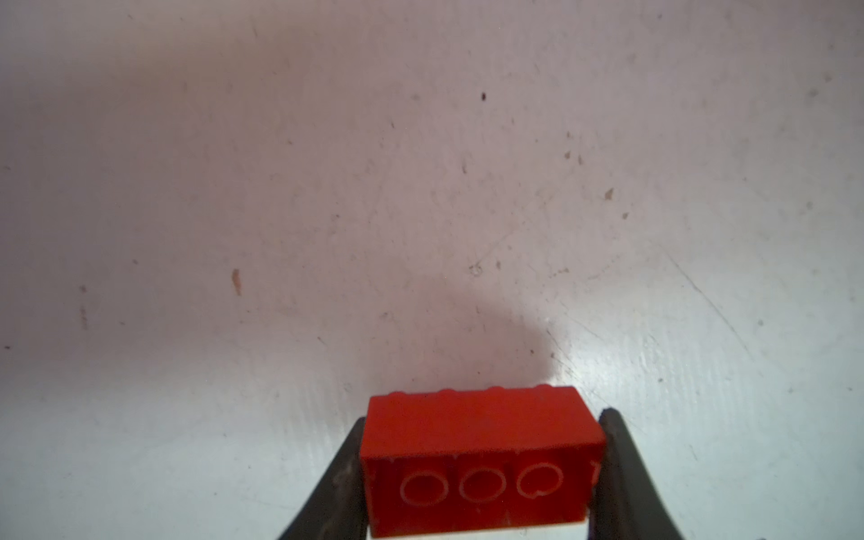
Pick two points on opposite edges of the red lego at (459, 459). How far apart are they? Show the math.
Physical span ≈ 5.9 cm
Endpoints: (362, 466), (604, 449)
Span in pixels = √((604 − 362)² + (466 − 449)²) = 243 px
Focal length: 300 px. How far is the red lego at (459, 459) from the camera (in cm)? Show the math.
Depth = focal length × physical span ÷ span in pixels = 300 × 5.9 ÷ 243 = 7.3 cm
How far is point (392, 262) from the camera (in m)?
0.12
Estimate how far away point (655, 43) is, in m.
0.10
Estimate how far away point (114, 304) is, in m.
0.12
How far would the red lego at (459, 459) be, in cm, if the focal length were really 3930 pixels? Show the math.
Depth = focal length × physical span ÷ span in pixels = 3930 × 5.9 ÷ 243 = 95.4 cm
